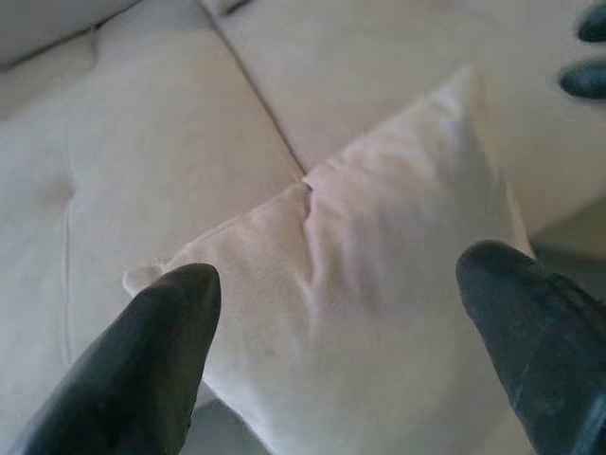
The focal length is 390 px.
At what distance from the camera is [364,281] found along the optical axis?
24.0 cm

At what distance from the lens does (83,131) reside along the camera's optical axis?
0.57 metres

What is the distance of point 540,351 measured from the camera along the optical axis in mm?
69

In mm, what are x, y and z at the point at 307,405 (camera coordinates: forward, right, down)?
(253, 1, 115)

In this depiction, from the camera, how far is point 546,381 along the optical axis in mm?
67

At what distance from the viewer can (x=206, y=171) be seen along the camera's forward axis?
17.01 inches

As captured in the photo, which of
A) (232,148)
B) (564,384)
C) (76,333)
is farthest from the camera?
(232,148)

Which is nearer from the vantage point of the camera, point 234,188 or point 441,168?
point 441,168

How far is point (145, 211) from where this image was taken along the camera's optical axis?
41.8 cm

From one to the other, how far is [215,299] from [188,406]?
28mm

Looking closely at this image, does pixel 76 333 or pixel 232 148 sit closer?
pixel 76 333

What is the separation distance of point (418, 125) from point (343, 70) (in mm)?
269

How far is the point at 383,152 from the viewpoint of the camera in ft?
0.82

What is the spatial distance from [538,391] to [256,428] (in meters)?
0.24

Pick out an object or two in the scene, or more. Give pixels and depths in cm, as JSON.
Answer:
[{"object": "pillow", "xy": [379, 323], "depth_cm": 24.5}]

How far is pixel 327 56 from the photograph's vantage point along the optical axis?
51.3 centimetres

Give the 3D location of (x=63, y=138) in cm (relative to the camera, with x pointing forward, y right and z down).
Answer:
(57.4, -36.1, -13.5)

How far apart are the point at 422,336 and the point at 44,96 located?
85.6cm
